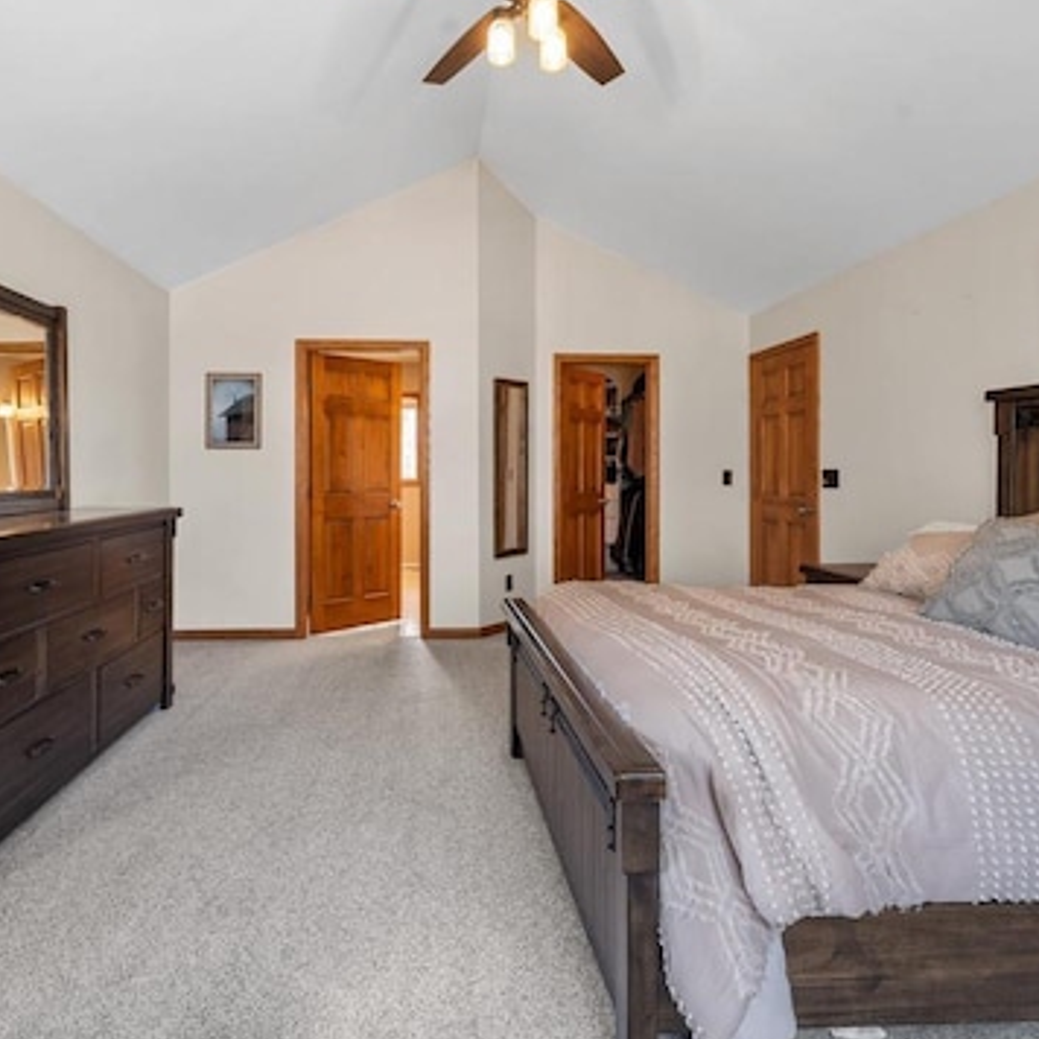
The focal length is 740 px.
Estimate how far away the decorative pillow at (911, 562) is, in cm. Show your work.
Edges: (861, 584), (976, 526)
Actual size ≈ 45.4 cm
Size in the image = √((976 - 861)² + (584 - 526)²) = 129 px
Depth = focal length · actual size / size in the image = 740 · 45.4 / 129 = 260.4 cm
